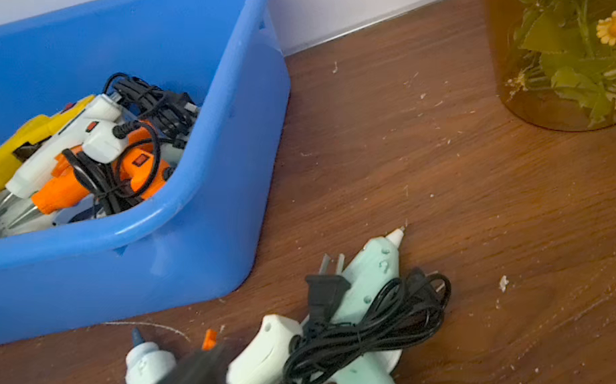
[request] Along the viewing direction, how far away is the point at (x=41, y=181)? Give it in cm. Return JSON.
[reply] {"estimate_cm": 45.4}
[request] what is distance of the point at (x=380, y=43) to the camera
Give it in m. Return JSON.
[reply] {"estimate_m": 0.531}
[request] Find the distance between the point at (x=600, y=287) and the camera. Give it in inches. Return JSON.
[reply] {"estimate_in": 10.6}
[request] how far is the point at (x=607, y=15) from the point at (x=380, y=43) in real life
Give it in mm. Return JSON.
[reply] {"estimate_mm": 297}
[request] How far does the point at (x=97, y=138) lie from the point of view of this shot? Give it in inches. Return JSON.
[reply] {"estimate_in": 16.0}
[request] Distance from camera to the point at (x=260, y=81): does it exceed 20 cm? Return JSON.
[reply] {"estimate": true}
